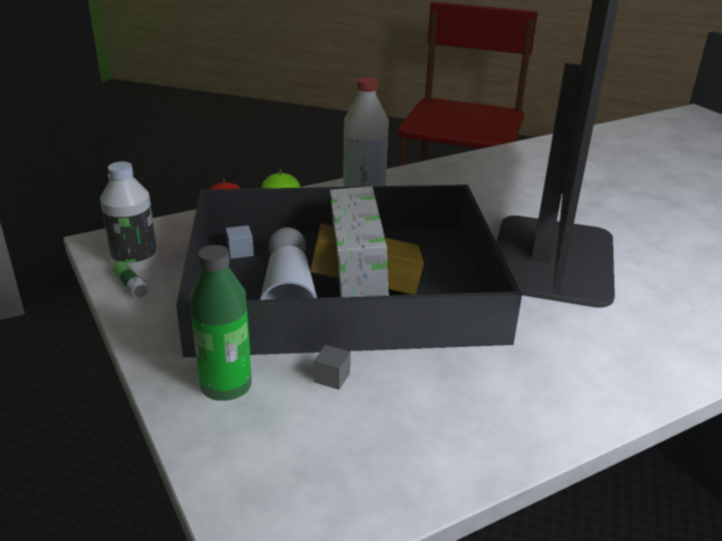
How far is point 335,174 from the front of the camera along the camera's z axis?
139.50 inches

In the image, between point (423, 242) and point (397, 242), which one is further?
point (423, 242)

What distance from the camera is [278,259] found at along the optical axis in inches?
37.12

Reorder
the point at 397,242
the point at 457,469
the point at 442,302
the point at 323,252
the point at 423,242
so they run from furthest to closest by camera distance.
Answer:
1. the point at 423,242
2. the point at 397,242
3. the point at 323,252
4. the point at 442,302
5. the point at 457,469

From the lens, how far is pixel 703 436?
6.234ft

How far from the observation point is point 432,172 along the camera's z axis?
4.377 ft

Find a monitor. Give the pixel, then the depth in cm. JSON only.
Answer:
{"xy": [587, 241], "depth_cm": 111.3}

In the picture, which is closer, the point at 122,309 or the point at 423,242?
the point at 122,309

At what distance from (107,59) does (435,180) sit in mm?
3907

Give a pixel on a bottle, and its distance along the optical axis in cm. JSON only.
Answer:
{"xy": [365, 138], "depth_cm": 112.9}

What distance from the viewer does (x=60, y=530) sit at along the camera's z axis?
177.9 cm

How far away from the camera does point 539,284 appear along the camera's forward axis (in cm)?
100.8

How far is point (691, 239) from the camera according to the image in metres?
1.146

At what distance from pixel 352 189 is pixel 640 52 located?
310.9cm

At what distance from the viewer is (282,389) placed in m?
0.828

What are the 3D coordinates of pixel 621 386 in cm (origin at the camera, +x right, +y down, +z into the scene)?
(29.9, 13.3, 84.7)

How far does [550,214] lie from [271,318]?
42.1 cm

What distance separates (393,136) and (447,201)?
2.912 meters

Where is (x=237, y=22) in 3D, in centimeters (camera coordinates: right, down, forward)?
(-70.6, -142.4, 422.7)
